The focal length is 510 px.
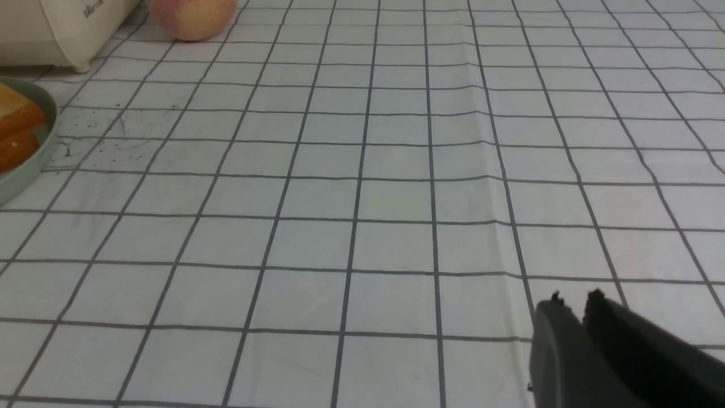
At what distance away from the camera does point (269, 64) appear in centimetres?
45.3

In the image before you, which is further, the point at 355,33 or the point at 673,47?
the point at 355,33

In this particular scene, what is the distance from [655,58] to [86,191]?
434 millimetres

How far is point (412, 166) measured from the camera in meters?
0.339

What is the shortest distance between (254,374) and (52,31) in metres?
0.333

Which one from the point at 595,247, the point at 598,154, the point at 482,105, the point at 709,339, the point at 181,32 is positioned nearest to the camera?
the point at 709,339

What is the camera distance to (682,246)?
0.274 m

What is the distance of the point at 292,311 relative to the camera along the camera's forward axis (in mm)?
261

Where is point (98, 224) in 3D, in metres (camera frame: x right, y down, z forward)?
(-0.169, 0.007, 0.318)

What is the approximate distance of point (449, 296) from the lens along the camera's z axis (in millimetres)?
262

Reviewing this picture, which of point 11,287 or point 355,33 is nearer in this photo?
point 11,287

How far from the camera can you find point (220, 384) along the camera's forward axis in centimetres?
23.5

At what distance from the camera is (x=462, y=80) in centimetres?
41.2

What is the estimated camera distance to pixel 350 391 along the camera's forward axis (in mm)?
229

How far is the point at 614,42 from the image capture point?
1.422 feet

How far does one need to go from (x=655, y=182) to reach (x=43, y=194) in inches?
15.33

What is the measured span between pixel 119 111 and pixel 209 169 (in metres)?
0.121

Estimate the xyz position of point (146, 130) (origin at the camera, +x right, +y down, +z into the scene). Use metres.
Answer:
(-0.171, -0.063, 0.391)

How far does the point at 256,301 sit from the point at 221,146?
14.6 centimetres

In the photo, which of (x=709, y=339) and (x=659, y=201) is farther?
(x=659, y=201)

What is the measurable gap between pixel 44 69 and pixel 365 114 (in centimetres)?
29.5

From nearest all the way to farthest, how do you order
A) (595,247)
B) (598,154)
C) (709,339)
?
1. (709,339)
2. (595,247)
3. (598,154)

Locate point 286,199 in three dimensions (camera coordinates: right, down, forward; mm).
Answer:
(-55, -9, 324)
